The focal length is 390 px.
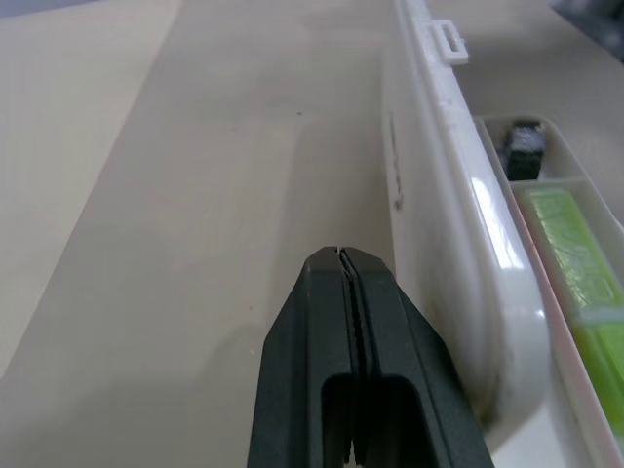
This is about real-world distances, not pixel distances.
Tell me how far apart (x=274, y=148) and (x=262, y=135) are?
1.6 centimetres

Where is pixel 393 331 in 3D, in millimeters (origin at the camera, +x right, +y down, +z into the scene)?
(14, 16, 64)

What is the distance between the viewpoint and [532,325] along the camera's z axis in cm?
6.1

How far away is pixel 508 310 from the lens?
0.203ft

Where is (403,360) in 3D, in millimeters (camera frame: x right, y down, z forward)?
(15, 20, 61)

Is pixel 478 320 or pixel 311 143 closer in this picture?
pixel 478 320

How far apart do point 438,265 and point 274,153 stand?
16.1 centimetres

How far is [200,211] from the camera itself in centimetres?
20.8

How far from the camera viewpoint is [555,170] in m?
0.202

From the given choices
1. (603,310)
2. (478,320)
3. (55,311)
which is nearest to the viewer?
(478,320)

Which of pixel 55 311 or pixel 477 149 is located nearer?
pixel 477 149

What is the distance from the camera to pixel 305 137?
0.759 feet

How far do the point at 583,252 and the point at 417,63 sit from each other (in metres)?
0.111

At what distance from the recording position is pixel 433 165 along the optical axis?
0.289 feet

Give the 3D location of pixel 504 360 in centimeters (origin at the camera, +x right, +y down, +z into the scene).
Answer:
(3.1, 2.0, 6.2)

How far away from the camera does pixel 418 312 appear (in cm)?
7.4

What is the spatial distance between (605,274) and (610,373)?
1.67 inches

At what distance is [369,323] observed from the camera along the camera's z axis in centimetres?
6.5

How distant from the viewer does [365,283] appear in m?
0.072

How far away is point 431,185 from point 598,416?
0.337 ft

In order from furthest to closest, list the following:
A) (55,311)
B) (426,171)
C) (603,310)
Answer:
(55,311) → (603,310) → (426,171)

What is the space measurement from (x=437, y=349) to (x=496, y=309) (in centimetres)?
1.2

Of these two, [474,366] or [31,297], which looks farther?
[31,297]
